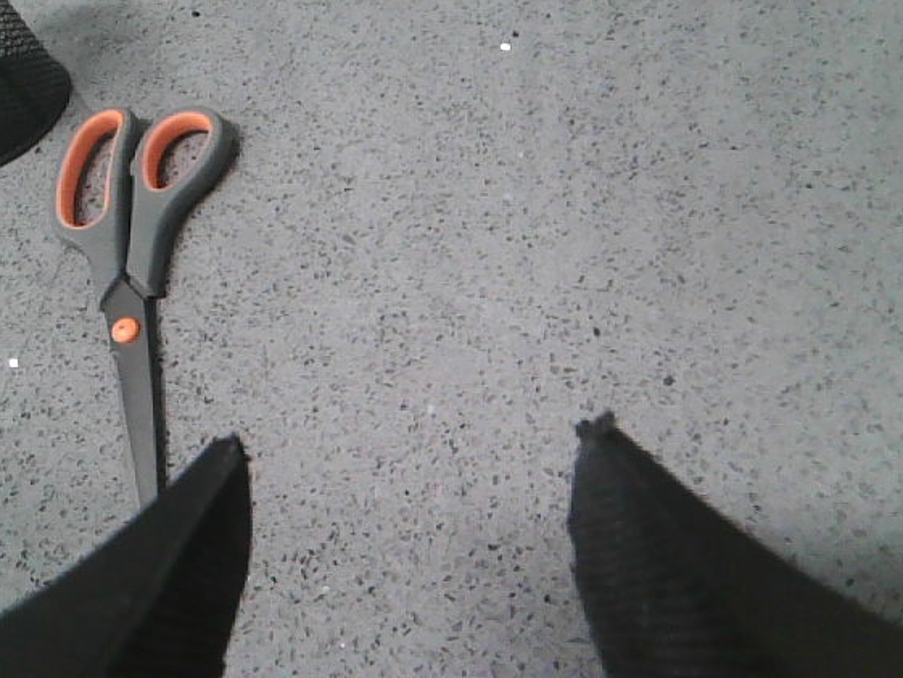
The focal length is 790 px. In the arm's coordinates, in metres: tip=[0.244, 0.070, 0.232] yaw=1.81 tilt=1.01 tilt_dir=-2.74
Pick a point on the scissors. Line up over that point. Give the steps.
Scissors: pixel (126, 243)
Where the gripper would land: (538, 647)
Offset right in the image ~ -0.143 m
Offset up in the image ~ 0.156 m
Image right, in the arm's axes = (cos(yaw), sin(yaw)) = (cos(1.81), sin(1.81)) = (-0.237, 0.972)
Image up, in the arm's axes = (-sin(yaw), cos(yaw)) = (-0.972, -0.237)
Move = offset right * image right + offset up * image up = -0.143 * (-0.237, 0.972) + 0.156 * (-0.972, -0.237) = (-0.118, -0.176) m
New position = tip + move = (0.244, 0.070) + (-0.118, -0.176) = (0.126, -0.106) m
Length of the move = sqrt((-0.118)**2 + (-0.176)**2) = 0.212 m
Lined up before moving (within 0.02 m)? 0.212 >= 0.02, so no
